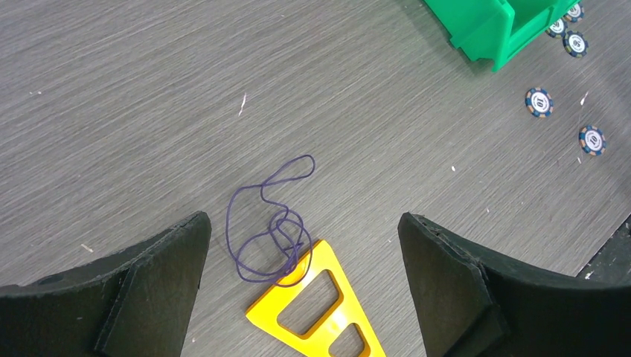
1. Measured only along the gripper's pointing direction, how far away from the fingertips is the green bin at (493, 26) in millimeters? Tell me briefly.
That'd be 260 millimetres.
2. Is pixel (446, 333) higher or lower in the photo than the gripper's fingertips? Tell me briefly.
In the photo, pixel (446, 333) appears lower than the gripper's fingertips.
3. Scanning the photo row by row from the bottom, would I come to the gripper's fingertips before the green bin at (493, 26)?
Yes.
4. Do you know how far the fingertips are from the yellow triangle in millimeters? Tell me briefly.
approx 168 millimetres
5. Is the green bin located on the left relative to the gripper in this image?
no
